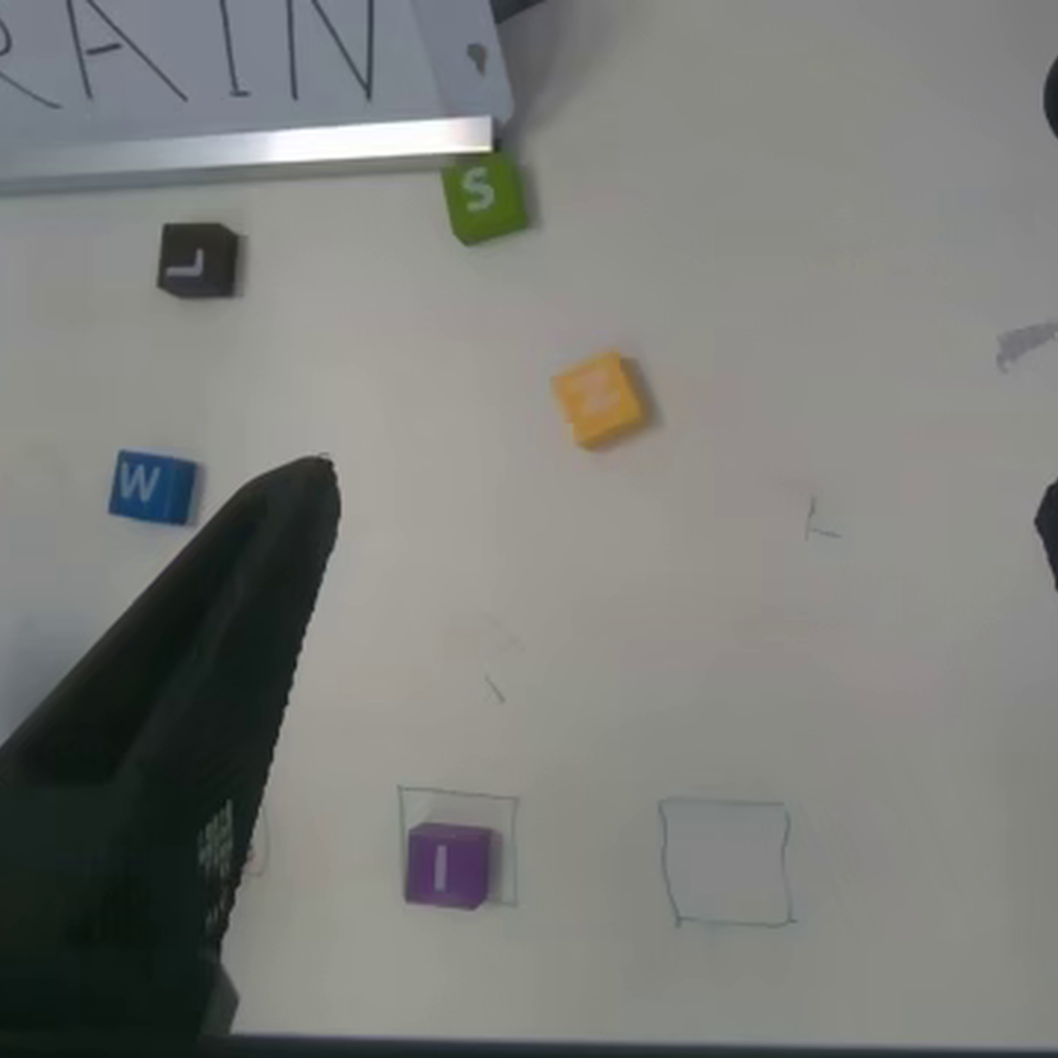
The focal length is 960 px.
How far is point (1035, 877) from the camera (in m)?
0.35
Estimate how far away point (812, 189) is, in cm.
38.7
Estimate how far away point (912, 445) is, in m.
0.37
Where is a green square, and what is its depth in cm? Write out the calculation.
Pixel: (486, 204)
Endpoints: (475, 160), (494, 237)
Size in pixels = sqrt((494 - 475)**2 + (237 - 160)**2) = 79 px
True size ~ 3.2 cm
Distance = focal length * true size / size in pixels = 960 * 3.2 / 79 = 38.9 cm
